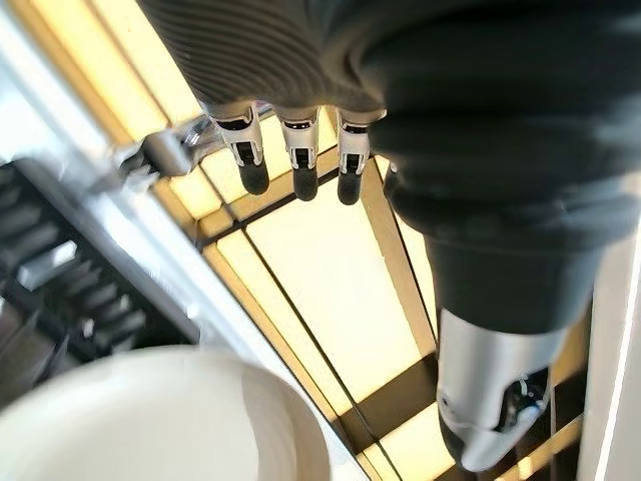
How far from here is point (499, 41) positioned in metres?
0.05

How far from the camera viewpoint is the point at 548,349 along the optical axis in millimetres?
74

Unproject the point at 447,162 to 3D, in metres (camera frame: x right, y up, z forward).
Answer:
(0.023, 0.019, 0.061)

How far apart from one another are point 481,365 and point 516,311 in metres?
0.02

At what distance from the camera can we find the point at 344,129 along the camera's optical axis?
0.14 m

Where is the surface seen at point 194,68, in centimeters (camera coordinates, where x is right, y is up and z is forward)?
(-3.6, 5.2, 8.5)

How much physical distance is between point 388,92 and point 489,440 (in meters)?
0.10

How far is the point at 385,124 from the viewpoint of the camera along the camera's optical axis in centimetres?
6.6

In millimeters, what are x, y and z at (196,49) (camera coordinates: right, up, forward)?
(-32, 51, 77)

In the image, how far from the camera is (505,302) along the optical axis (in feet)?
0.23

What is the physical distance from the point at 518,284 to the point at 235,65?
3.36 inches

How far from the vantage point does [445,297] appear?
0.262 feet

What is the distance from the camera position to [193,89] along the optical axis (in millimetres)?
95

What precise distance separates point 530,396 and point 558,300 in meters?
0.03

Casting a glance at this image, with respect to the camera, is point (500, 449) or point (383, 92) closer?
point (383, 92)

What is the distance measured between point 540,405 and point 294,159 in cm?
15.0

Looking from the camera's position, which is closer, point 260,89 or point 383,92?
point 383,92

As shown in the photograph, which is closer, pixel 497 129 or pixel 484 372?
pixel 497 129

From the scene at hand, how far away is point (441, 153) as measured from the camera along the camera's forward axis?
60 mm

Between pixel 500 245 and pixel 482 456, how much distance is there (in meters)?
0.07

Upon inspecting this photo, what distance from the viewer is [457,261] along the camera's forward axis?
72 millimetres
